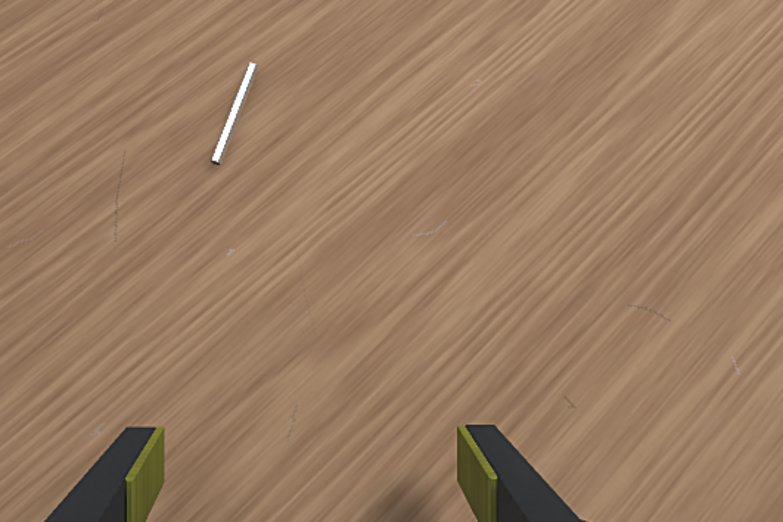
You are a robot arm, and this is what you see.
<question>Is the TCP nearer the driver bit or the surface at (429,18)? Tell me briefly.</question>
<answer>The driver bit is nearest.</answer>
